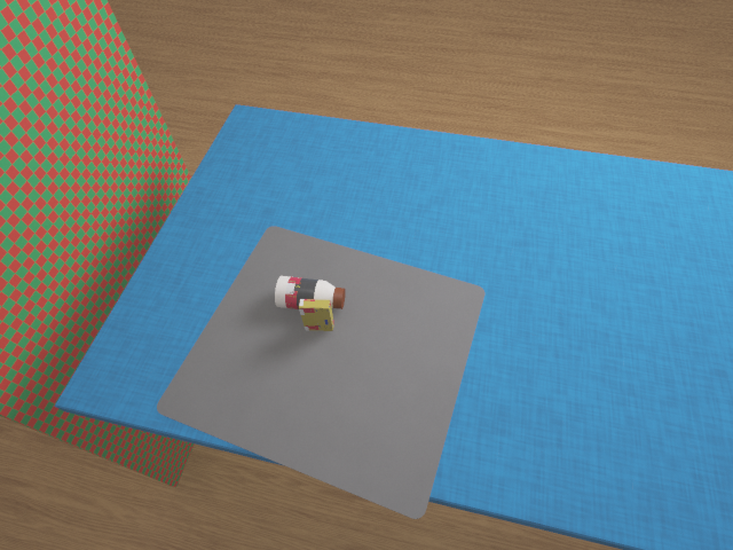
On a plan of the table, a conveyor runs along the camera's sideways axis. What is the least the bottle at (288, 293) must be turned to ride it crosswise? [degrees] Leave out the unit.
80
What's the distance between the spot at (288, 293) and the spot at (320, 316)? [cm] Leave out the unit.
6
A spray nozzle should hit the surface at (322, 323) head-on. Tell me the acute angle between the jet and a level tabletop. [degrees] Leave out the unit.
0
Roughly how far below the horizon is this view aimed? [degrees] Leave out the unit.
57
